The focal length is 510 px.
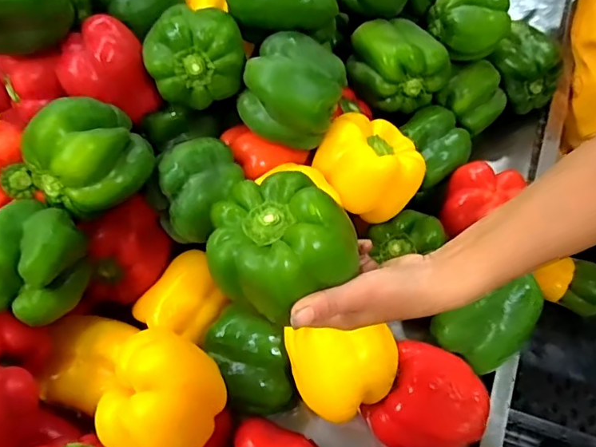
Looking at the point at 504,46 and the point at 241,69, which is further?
the point at 504,46

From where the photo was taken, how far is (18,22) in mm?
453

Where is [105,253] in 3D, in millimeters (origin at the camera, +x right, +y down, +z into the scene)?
(-177, 28, 482)

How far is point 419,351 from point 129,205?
305 mm

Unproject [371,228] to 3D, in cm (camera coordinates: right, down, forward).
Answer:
(7.5, 0.5, 52.3)

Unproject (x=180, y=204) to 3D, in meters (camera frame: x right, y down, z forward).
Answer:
(-0.105, -0.017, 0.470)

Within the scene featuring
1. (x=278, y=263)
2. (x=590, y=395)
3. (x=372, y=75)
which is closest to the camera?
(x=278, y=263)

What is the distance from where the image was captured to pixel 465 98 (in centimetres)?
58.0

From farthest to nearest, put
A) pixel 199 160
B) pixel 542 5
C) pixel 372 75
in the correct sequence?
pixel 542 5 → pixel 372 75 → pixel 199 160

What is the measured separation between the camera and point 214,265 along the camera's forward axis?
34.4cm

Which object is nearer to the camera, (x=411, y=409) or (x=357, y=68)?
(x=411, y=409)

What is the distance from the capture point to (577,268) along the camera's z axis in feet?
3.027

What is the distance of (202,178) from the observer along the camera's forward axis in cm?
47.1

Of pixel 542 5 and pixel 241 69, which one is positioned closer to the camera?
pixel 241 69

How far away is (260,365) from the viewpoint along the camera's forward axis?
461mm

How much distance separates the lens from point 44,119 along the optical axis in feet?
1.401

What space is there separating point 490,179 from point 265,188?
282 mm

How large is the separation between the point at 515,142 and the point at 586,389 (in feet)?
1.799

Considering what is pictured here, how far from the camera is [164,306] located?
495 millimetres

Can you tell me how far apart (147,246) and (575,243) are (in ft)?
1.220

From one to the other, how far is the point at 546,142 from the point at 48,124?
53.6 centimetres

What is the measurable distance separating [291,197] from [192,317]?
7.91 inches

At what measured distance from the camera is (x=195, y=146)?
1.556 ft
